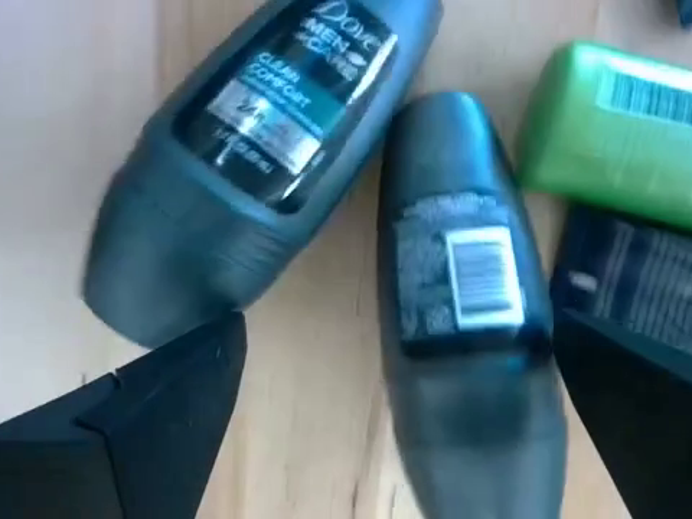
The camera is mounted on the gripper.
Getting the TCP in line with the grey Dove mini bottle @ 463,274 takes 0.9 cm to the right and 1.9 cm up.
